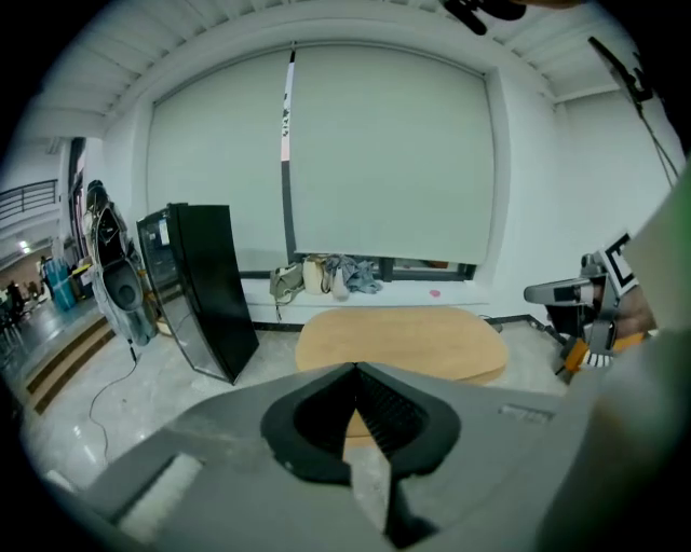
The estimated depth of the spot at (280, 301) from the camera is 114.8 centimeters.
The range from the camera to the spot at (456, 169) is 102.2 centimeters.
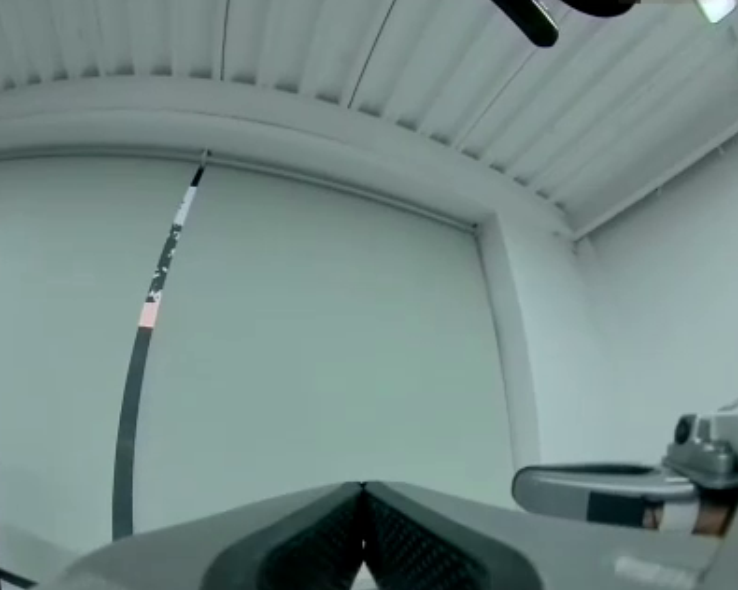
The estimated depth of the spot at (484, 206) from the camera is 175.6 centimeters.
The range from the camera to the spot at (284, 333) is 114.3 centimeters.
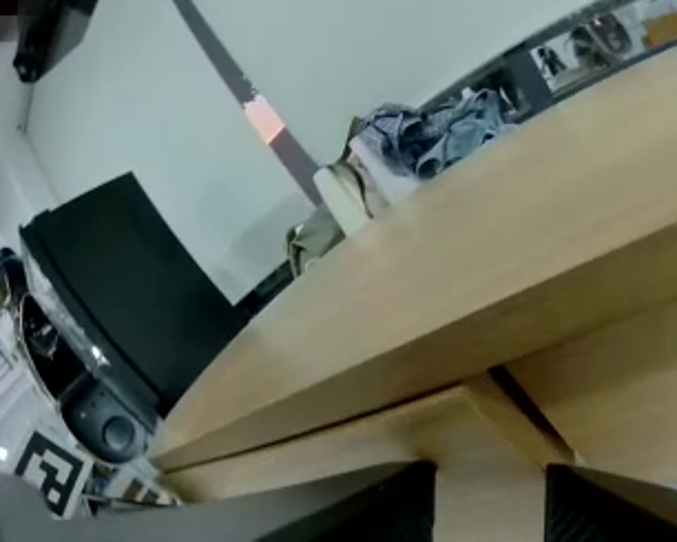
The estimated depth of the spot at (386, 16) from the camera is 90.5 centimeters.
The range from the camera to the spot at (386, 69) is 98.9 centimeters.
